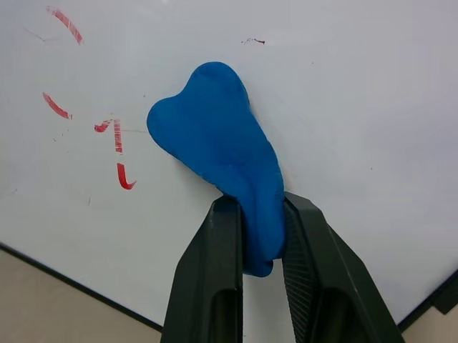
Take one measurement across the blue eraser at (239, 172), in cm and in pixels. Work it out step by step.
Actual span ≈ 5.9 cm
Edges: (183, 89), (284, 237)
Span in pixels = √((284 − 183)² + (237 − 89)²) = 179 px
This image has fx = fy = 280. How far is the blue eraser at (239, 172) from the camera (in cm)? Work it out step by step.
Distance = focal length × actual span / span in pixels = 280 × 5.9 / 179 = 9.2 cm
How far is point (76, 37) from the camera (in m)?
0.106
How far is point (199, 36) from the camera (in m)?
0.101
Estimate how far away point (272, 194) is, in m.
0.086
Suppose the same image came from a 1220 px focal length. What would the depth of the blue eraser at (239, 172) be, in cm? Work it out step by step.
Distance = focal length × actual span / span in pixels = 1220 × 5.9 / 179 = 40.2 cm
